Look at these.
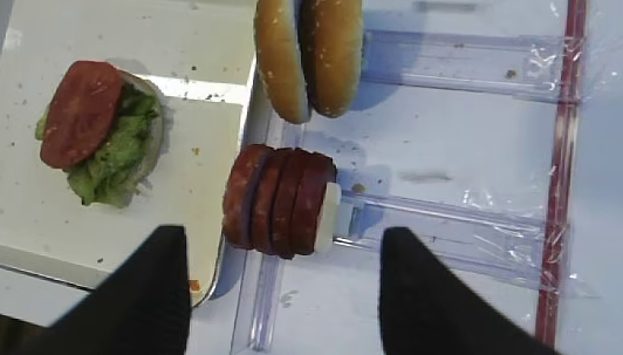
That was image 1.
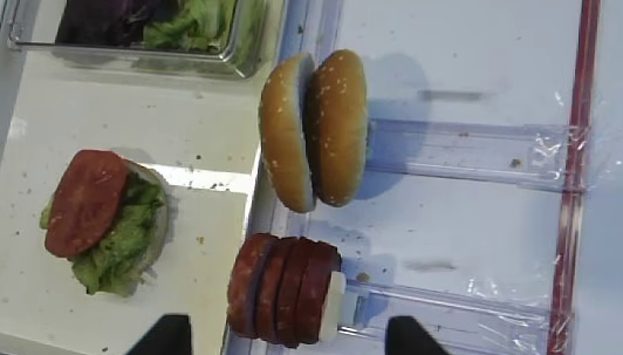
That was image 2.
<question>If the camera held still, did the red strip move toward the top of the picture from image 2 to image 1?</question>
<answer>yes</answer>
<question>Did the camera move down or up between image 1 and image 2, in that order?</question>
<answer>up</answer>
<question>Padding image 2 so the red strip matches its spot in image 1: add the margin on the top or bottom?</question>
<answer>bottom</answer>
